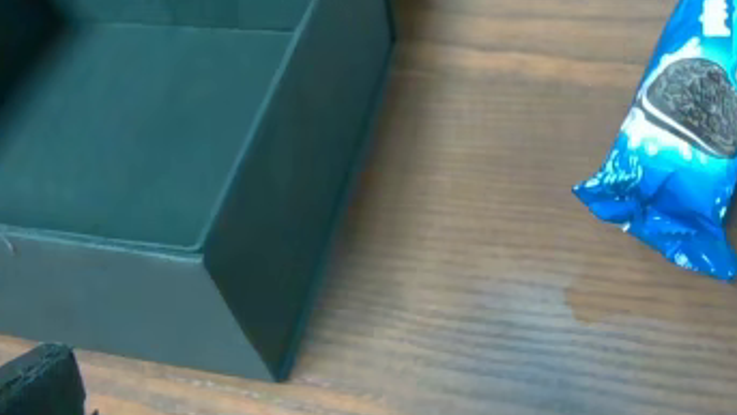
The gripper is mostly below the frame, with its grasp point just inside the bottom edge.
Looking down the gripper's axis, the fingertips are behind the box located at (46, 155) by 213 millimeters.
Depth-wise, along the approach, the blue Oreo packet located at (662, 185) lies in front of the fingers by 128 millimeters.
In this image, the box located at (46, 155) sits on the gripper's left.
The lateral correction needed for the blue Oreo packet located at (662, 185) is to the right.
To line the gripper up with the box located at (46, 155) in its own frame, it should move 168 millimeters to the left and 66 millimeters down.
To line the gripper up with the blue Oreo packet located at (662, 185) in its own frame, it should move 81 millimeters to the right and 35 millimeters down.
